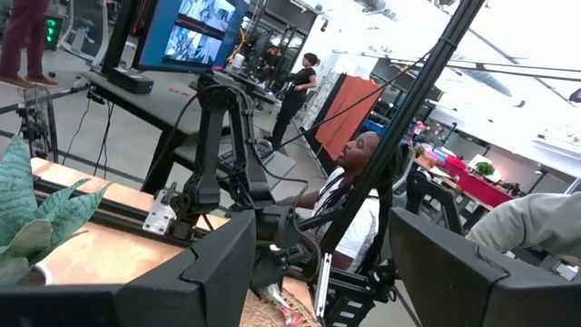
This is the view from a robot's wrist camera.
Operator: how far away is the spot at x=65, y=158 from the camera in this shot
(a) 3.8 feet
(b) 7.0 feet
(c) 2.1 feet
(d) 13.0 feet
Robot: b
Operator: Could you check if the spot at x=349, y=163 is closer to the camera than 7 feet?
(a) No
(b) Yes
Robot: b
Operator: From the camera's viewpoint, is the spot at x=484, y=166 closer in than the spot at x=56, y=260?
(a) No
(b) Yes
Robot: a
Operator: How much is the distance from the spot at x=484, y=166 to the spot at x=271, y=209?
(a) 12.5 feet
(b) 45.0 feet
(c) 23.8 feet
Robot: a
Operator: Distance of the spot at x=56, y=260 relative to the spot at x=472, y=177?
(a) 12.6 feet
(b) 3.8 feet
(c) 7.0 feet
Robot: a
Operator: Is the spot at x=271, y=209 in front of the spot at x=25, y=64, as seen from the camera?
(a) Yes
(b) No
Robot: a
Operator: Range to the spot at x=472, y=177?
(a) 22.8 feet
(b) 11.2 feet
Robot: b
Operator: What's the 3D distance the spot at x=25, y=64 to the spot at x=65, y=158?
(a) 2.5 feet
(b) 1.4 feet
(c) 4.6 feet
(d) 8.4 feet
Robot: c
